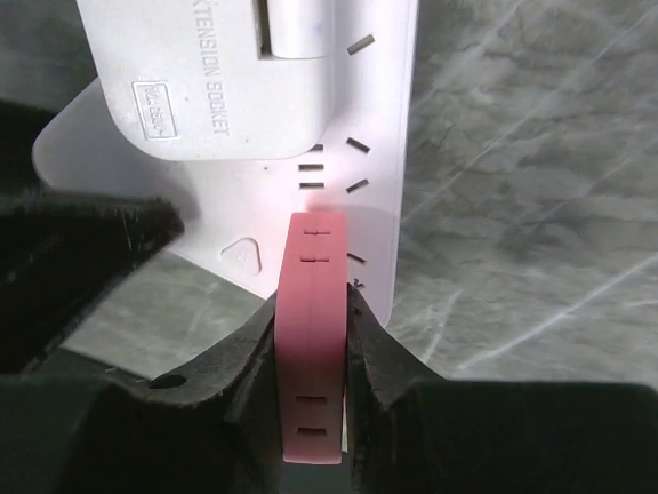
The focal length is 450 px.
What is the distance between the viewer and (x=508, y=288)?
188mm

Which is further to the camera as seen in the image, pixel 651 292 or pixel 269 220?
pixel 651 292

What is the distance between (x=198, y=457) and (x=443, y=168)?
14.3 cm

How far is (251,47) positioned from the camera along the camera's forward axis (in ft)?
0.331

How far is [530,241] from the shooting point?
0.174 meters

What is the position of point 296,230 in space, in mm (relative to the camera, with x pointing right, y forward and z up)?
(-9, 126, 5)

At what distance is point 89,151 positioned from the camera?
5.29 inches

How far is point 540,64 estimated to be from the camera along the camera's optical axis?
13.9cm

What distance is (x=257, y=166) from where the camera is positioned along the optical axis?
5.42 inches

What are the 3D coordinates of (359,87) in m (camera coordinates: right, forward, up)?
(0.008, 0.119, 0.042)

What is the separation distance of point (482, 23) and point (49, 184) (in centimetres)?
14.3

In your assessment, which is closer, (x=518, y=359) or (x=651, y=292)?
(x=651, y=292)

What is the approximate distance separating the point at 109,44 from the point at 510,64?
0.115m

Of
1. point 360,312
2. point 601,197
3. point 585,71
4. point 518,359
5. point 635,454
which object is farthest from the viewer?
point 518,359

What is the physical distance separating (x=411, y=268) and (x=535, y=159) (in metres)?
0.066

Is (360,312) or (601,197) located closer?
(360,312)

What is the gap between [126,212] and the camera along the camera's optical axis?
0.125m

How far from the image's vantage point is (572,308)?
18.6 cm

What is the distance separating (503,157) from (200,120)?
0.104 metres

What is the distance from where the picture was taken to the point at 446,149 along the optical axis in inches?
6.33

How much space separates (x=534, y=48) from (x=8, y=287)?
0.161 meters

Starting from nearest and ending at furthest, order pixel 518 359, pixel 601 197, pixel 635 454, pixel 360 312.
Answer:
pixel 635 454 → pixel 360 312 → pixel 601 197 → pixel 518 359

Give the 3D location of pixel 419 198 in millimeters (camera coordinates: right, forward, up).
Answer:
(35, 174, 19)
